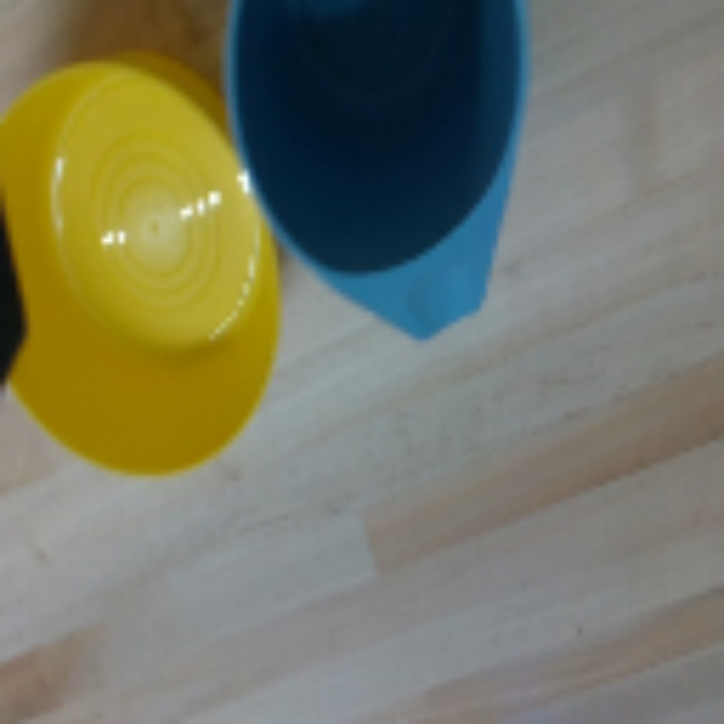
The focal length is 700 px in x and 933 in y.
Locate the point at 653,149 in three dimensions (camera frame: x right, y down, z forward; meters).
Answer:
(0.119, -0.065, 0.289)

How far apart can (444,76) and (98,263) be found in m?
0.162

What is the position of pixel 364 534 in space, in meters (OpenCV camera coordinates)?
(0.001, 0.068, 0.363)

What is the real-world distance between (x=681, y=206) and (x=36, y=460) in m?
0.312

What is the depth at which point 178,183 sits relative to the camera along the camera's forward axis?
300 millimetres

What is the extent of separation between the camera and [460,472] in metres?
0.349

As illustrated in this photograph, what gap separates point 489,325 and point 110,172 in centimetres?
17.3

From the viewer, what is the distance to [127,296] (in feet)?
1.032

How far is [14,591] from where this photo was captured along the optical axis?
14.88 inches

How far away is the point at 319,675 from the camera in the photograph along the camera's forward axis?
39.9cm

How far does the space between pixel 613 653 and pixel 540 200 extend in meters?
0.206

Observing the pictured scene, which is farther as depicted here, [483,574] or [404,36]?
[483,574]

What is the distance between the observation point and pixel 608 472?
34.8 cm

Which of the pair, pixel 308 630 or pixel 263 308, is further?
pixel 308 630

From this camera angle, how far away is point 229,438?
29.2 centimetres

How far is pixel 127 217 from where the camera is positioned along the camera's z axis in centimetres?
30.6

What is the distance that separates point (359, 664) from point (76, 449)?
185 mm

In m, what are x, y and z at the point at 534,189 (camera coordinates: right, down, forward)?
(0.072, -0.054, 0.295)

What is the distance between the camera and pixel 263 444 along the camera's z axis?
13.53 inches

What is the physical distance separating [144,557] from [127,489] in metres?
0.033
